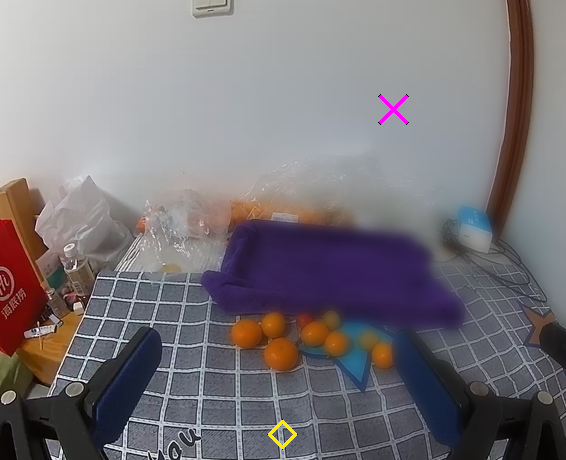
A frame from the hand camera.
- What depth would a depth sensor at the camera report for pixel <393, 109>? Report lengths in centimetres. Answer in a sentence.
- Its depth is about 57.1 cm.
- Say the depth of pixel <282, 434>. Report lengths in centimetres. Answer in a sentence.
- Its depth is about 22.7 cm.
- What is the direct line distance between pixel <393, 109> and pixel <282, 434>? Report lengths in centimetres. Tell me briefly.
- 65.4 cm or so.
